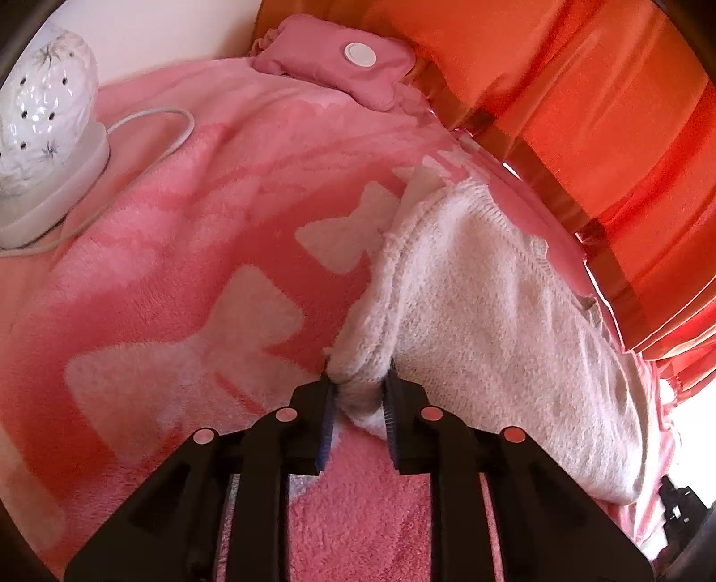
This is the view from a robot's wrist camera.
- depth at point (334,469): 10.3cm
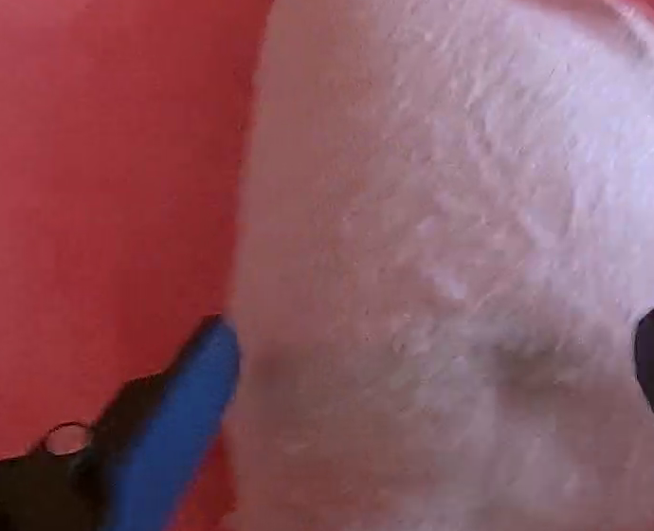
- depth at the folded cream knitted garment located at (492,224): 14.9cm
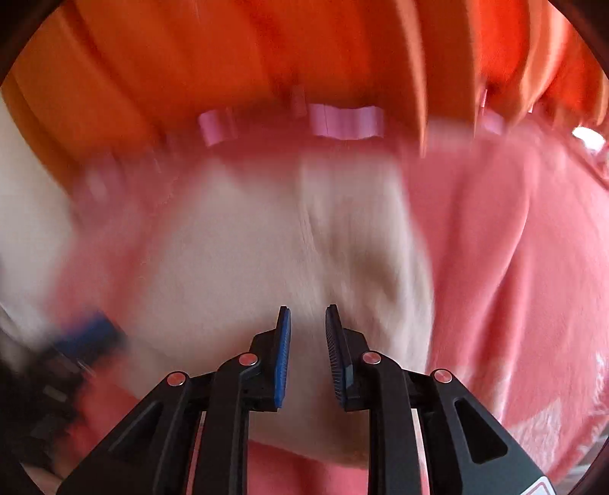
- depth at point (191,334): 18.3cm
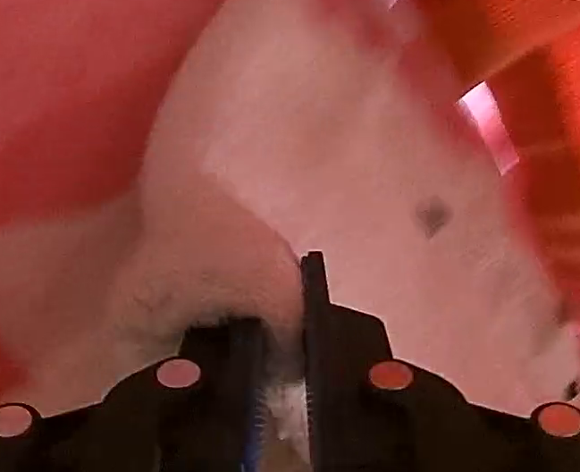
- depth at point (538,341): 35.0cm
